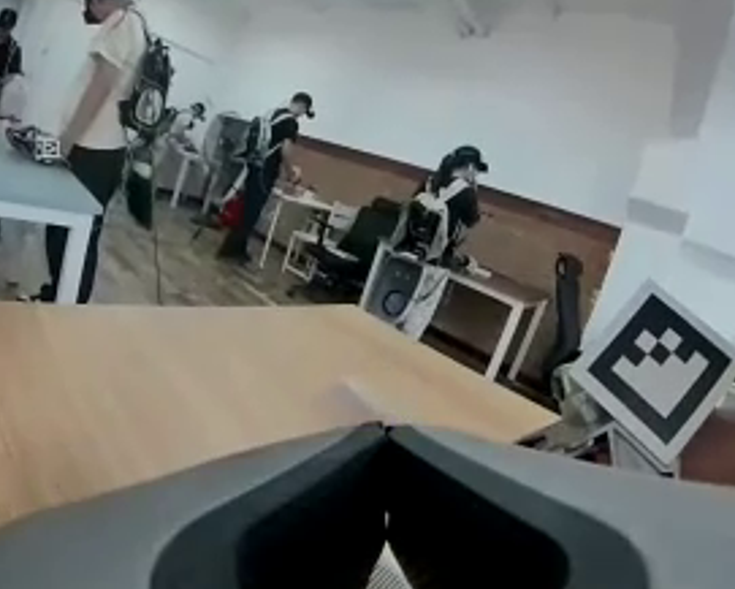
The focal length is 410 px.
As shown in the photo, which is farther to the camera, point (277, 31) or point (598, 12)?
point (277, 31)

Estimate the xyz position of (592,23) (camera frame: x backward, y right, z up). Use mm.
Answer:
(-2664, 1894, 2205)

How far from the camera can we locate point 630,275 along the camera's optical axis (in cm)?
256.1

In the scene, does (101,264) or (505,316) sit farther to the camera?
(505,316)

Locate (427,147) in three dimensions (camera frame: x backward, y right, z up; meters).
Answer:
(-3.605, 0.559, 1.358)

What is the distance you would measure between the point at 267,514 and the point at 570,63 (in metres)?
3.759

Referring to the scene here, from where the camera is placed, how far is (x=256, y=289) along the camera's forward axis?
3228mm

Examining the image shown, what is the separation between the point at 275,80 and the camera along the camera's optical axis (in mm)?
4623

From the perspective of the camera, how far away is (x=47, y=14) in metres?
3.898

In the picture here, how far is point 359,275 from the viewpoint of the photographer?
11.399ft

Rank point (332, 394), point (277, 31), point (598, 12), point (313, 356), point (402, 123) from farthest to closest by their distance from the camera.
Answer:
point (277, 31)
point (402, 123)
point (598, 12)
point (313, 356)
point (332, 394)

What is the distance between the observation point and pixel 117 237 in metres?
3.149

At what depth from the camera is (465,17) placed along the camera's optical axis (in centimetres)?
298.5

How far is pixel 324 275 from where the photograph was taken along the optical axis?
373.7 centimetres

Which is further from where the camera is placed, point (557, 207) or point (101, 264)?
point (557, 207)

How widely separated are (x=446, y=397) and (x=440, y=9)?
361.0 centimetres

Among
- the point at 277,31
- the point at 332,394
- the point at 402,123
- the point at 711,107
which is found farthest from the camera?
the point at 277,31

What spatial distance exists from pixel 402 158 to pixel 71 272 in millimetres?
3196

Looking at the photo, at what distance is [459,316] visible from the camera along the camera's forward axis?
3.550 metres

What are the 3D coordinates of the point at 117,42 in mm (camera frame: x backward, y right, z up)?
(-1231, -965, 926)

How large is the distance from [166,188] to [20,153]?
4.269m

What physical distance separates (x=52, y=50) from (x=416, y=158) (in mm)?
5104

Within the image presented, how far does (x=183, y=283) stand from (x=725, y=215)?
3.768 m
